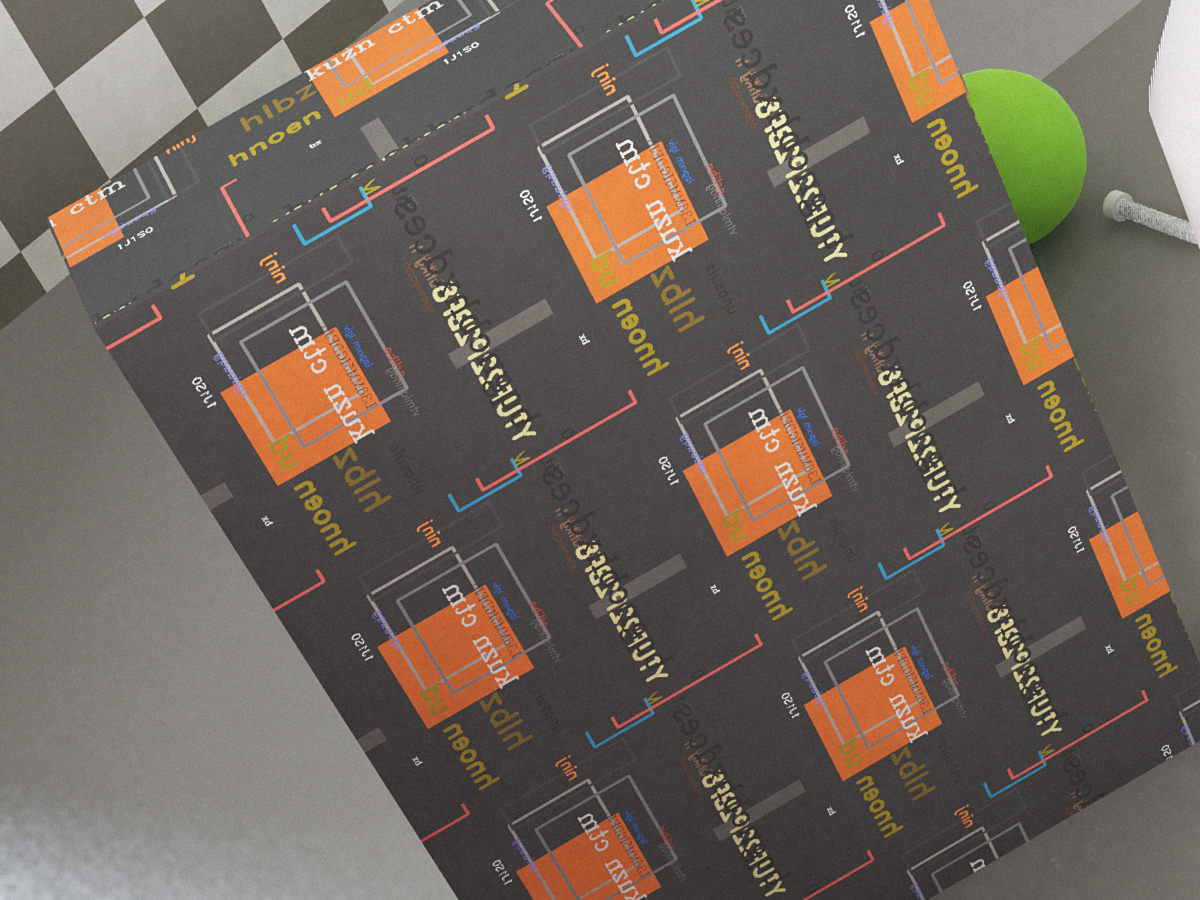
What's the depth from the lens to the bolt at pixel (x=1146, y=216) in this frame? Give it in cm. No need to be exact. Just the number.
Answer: 109
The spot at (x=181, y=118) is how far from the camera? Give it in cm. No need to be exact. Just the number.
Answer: 140
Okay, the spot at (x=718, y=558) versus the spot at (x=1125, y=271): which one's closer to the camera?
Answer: spot at (x=718, y=558)
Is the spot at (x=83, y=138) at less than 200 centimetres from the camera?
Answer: yes
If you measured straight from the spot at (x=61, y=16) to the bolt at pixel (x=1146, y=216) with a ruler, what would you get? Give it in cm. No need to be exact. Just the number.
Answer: 48
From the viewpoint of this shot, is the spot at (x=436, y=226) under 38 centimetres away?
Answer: no
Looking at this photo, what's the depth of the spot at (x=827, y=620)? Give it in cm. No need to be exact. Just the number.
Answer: 86
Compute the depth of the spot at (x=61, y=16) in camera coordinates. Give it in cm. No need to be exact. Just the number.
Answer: 135
